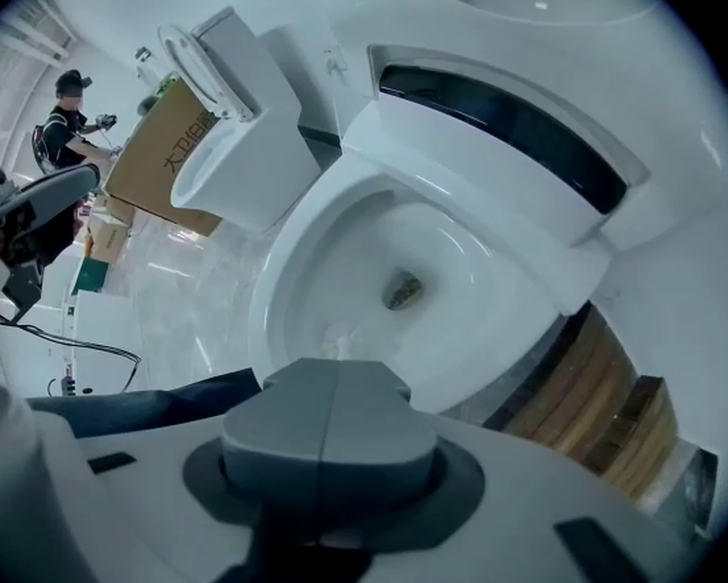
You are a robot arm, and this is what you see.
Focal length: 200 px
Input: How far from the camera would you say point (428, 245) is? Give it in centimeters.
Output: Around 38.5 cm.
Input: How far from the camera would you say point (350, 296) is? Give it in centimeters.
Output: Around 43.4 cm.
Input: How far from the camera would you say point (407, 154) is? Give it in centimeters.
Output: Around 24.5 cm.
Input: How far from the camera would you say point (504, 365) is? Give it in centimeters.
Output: Around 20.4 cm.
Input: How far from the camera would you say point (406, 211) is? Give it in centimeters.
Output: Around 38.1 cm.
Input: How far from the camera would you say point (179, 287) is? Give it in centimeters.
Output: Around 95.2 cm.
